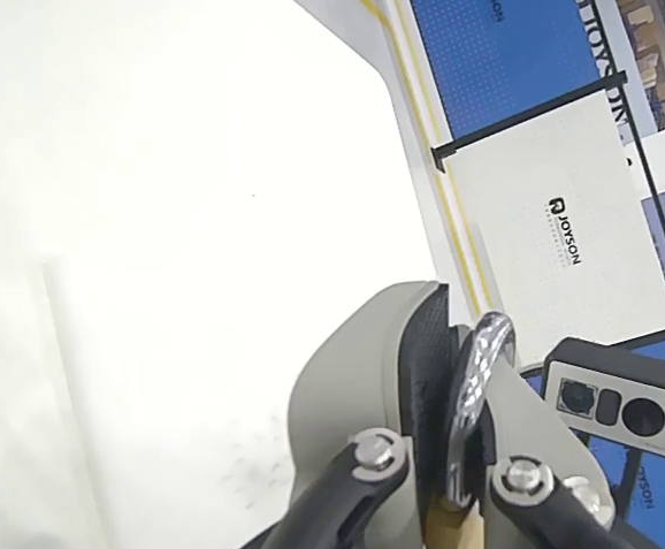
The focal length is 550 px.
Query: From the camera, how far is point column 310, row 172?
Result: Roughly 51 cm.
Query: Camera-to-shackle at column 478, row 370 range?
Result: It's roughly 11 cm from the lens.
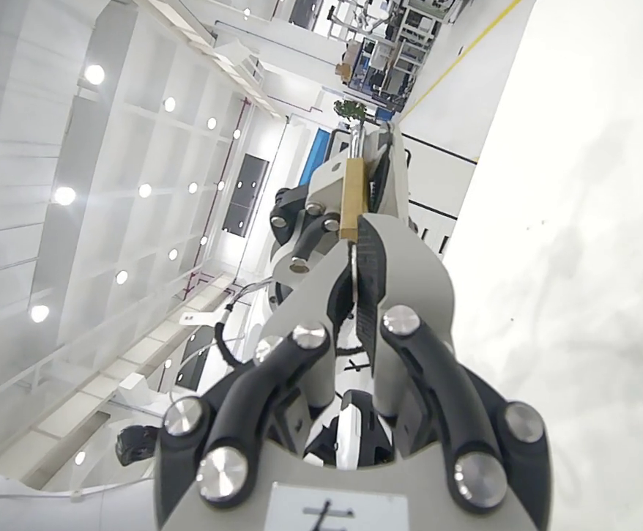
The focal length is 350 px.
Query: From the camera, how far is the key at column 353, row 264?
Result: Roughly 12 cm.
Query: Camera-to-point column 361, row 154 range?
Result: It's roughly 15 cm from the lens.
